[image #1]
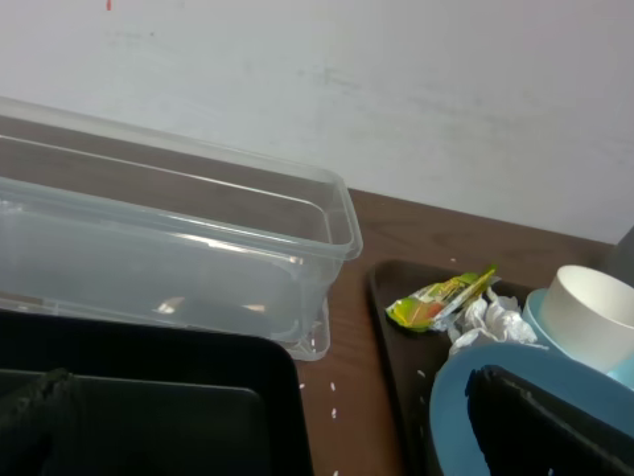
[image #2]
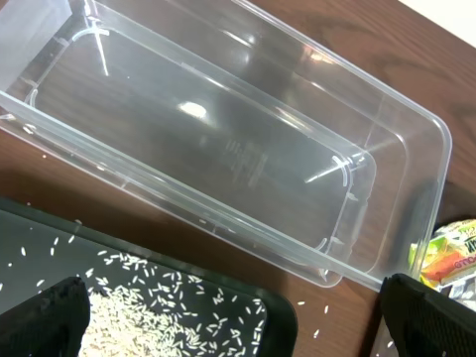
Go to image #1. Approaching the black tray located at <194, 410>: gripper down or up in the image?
down
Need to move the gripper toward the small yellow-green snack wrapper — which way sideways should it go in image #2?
right
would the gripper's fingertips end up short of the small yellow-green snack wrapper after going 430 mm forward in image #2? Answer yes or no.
no
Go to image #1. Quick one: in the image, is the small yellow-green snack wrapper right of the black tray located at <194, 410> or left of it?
right
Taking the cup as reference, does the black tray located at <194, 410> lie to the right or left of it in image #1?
left
